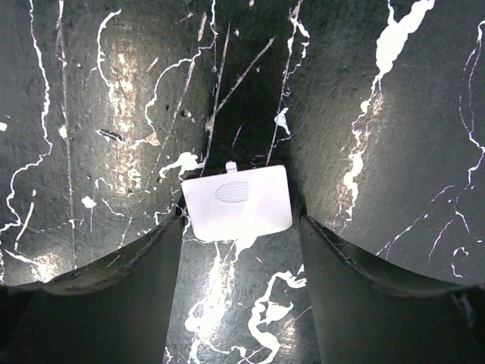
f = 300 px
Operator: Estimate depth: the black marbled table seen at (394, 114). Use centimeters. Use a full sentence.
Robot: The black marbled table seen at (394, 114) has a depth from the camera of 12.6 centimeters.
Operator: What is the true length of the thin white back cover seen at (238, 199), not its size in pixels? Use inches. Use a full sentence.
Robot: Lengthwise, the thin white back cover seen at (238, 199) comes in at around 1.9 inches.
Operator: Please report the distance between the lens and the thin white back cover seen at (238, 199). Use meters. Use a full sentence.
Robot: The camera sees the thin white back cover seen at (238, 199) at a depth of 0.140 meters.
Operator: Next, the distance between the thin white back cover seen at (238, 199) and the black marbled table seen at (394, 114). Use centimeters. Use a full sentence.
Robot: From the thin white back cover seen at (238, 199) to the black marbled table seen at (394, 114) it is 7.8 centimeters.
